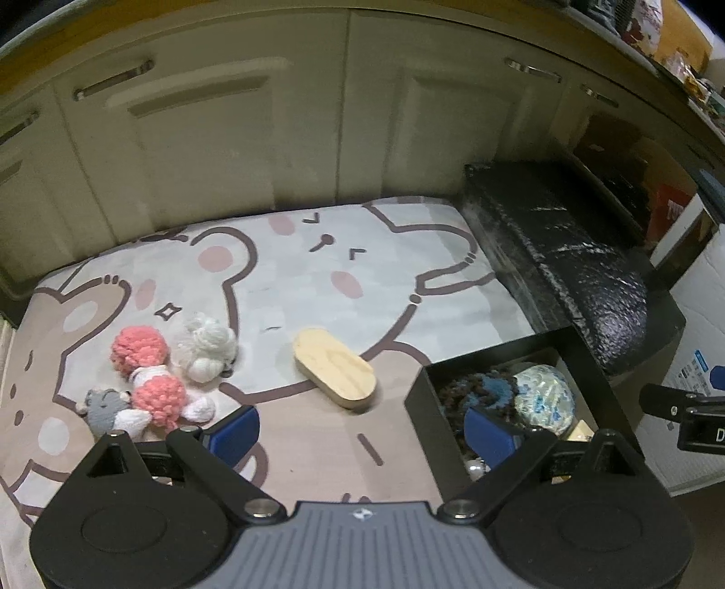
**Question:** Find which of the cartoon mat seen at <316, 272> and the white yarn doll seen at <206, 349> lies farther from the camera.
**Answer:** The cartoon mat lies farther out.

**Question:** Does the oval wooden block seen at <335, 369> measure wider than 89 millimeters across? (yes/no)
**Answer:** no

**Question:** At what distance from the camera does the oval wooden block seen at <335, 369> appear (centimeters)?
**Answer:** 30.7 centimeters from the camera.

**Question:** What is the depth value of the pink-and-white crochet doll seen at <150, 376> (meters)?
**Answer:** That's 0.270 meters.

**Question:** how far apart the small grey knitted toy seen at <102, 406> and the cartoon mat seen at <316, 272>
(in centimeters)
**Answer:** About 28.8 centimeters.

